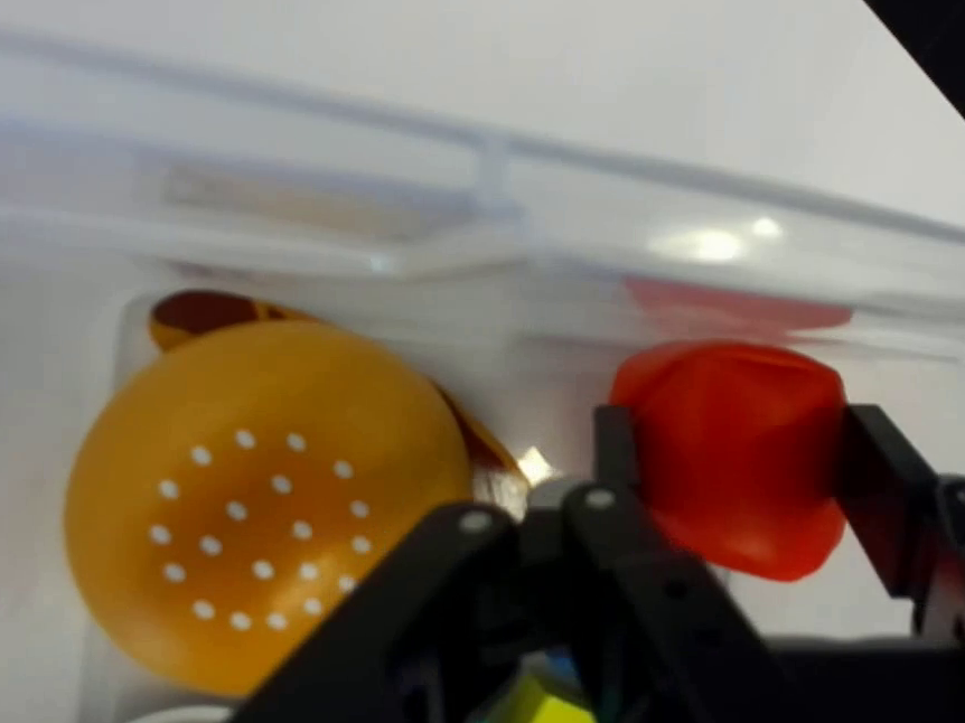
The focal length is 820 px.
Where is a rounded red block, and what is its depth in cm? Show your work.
Pixel: (737, 469)
Opposite edges: (727, 341), (727, 569)
Size in pixels = 569 - 341 = 228 px
True size ≈ 4.4 cm
Distance = focal length * true size / size in pixels = 820 * 4.4 / 228 = 15.8 cm
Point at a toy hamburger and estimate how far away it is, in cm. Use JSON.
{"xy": [258, 497], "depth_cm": 14.0}
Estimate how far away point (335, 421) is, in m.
0.145
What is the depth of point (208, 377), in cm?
14.1
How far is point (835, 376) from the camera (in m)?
0.163
